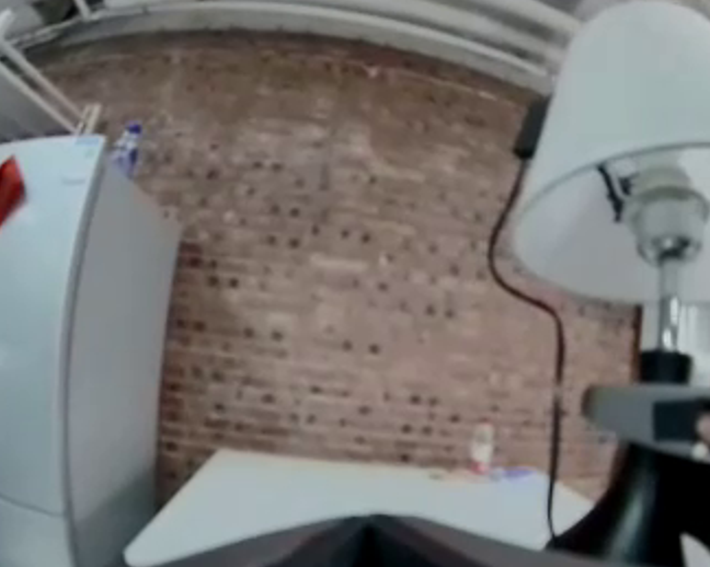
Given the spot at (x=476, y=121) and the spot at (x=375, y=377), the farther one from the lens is the spot at (x=476, y=121).
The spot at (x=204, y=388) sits 1.10 meters from the camera.
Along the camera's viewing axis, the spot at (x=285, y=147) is 1.29 meters out.
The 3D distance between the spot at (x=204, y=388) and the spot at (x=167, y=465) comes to 0.35 meters.
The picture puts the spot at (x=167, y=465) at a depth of 1.03 meters.
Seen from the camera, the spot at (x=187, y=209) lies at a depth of 1.21 meters.
